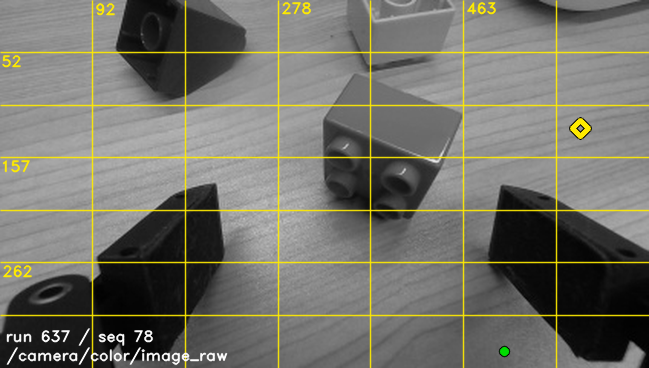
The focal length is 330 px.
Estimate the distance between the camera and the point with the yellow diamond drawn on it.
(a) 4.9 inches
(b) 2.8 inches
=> a
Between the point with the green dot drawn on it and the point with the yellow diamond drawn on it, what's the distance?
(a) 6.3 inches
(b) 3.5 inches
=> b
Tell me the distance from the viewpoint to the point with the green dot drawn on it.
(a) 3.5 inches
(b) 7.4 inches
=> a
